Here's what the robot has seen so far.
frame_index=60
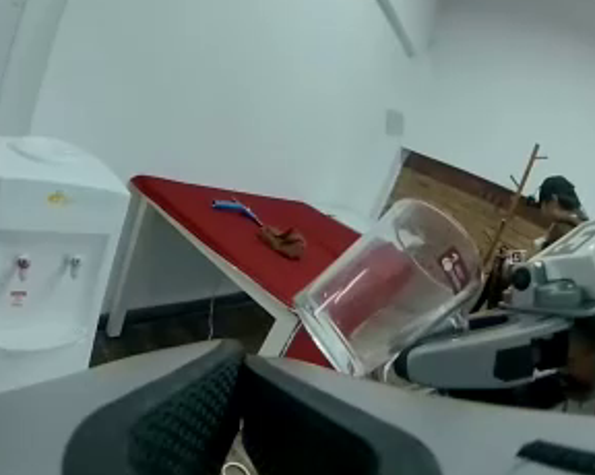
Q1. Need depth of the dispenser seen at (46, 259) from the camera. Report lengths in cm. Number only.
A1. 52.1

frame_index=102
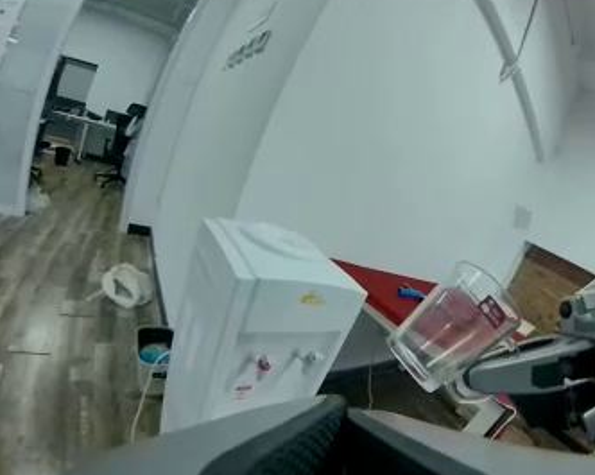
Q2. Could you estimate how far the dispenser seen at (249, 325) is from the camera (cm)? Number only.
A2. 41.9

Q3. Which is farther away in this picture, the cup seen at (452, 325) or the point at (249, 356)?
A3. point at (249, 356)

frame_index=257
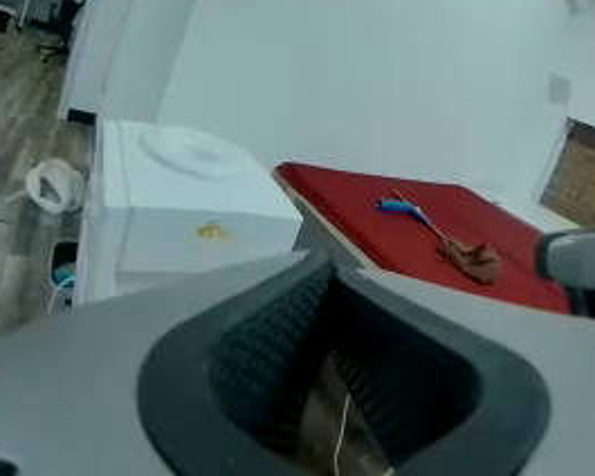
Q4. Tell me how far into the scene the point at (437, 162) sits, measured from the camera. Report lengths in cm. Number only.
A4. 146.0

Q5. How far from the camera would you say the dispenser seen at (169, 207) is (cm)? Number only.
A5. 41.7

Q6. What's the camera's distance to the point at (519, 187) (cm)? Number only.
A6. 213.1

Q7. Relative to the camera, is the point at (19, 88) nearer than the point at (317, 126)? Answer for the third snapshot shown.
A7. no

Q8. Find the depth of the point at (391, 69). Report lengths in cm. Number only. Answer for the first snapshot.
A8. 213.3

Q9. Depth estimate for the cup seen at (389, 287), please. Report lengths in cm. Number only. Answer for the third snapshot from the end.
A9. 17.7

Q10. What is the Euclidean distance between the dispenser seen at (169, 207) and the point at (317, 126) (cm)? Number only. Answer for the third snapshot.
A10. 68.9

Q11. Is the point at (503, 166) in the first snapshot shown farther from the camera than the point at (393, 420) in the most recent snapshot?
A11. yes

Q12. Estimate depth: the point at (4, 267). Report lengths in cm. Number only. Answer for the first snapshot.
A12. 45.5

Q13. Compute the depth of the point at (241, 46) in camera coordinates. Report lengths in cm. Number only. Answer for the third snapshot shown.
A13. 72.7

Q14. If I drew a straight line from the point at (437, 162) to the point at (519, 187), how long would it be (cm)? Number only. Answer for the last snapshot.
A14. 114.5

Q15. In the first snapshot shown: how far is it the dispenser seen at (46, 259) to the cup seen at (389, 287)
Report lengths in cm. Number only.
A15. 66.4

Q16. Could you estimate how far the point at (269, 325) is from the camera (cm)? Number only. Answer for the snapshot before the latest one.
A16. 43.8

